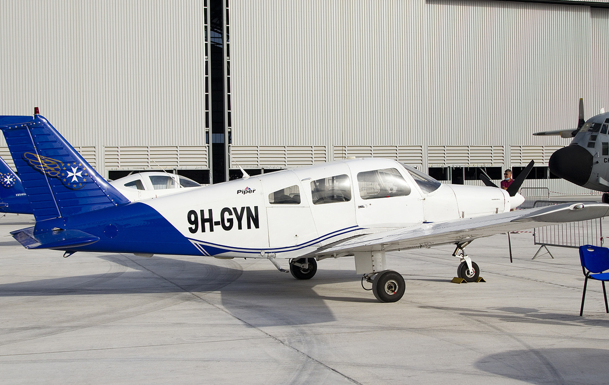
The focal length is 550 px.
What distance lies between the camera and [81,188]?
28.2ft

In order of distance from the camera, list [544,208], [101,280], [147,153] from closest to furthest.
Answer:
1. [544,208]
2. [101,280]
3. [147,153]

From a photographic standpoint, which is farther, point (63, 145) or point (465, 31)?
point (465, 31)

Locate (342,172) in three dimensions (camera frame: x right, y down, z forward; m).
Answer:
(0.62, -0.32, 8.99)

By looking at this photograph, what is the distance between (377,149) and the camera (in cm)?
3849

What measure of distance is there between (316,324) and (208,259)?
7.46m

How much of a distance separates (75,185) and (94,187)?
0.28 meters

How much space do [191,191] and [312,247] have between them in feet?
7.07

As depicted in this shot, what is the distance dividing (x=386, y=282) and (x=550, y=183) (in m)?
37.0

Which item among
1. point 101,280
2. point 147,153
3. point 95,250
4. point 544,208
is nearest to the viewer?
point 544,208

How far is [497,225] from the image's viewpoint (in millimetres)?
7154

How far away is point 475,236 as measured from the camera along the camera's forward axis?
327 inches

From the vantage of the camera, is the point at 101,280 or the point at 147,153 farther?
the point at 147,153

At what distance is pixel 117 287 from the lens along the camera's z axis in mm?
10214

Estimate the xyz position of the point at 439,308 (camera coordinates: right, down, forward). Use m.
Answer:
(1.95, 1.67, 8.01)

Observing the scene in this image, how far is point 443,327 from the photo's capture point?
6.87 meters

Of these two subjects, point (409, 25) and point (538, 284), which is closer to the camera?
point (538, 284)

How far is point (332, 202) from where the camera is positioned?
29.2ft

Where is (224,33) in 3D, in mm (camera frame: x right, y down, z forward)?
(-5288, -10542, 36573)

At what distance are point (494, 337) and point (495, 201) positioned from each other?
3.79m

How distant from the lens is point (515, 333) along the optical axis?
6492 millimetres

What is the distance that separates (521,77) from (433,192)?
35.2 metres

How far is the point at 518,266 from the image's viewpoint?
469 inches
